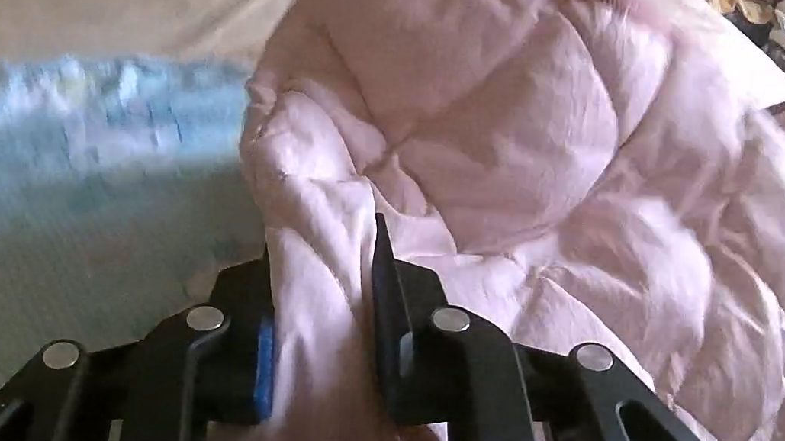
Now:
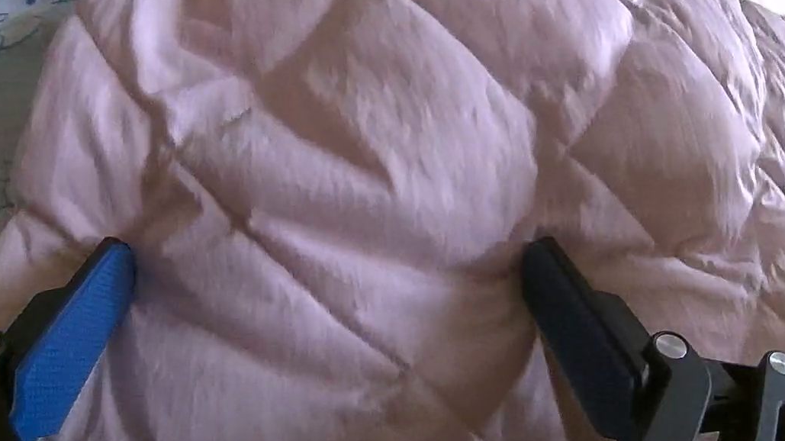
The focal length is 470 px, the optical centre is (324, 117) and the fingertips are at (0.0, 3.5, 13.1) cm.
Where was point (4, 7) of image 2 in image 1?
[130, 145]
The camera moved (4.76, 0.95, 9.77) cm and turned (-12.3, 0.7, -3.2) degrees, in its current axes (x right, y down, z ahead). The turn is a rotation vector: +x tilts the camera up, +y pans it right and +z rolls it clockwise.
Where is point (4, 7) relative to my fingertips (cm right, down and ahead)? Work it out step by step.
In image 1: (130, 145)
Lens distortion: too large to triangulate
Depth by eye ≈ 23.7 cm
Right of the camera ≈ -19.9 cm
Down from the camera ≈ -6.8 cm
Offset = (right, down, depth) - fingertips = (-19.9, -6.8, 23.7) - (0.0, 3.5, 13.1) = (-19.9, -10.3, 10.6) cm
If I closed now, would that point be between the fingertips? no
